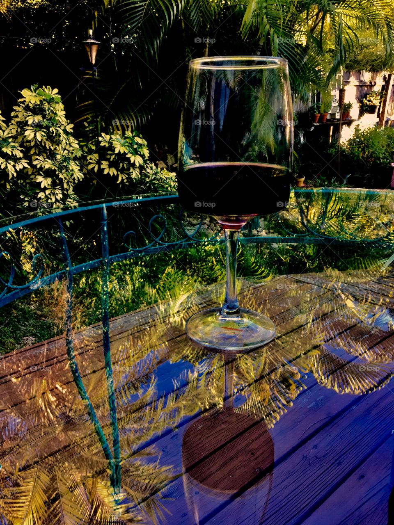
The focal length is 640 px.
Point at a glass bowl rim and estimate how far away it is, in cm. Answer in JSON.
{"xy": [239, 58], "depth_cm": 47.6}
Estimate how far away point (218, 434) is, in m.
0.40
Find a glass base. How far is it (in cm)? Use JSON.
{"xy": [230, 329], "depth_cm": 52.0}
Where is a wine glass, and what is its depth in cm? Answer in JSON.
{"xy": [234, 171], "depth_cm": 50.0}
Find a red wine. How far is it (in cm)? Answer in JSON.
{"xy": [234, 189], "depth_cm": 50.5}
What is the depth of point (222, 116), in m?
0.49
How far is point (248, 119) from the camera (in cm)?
49.0
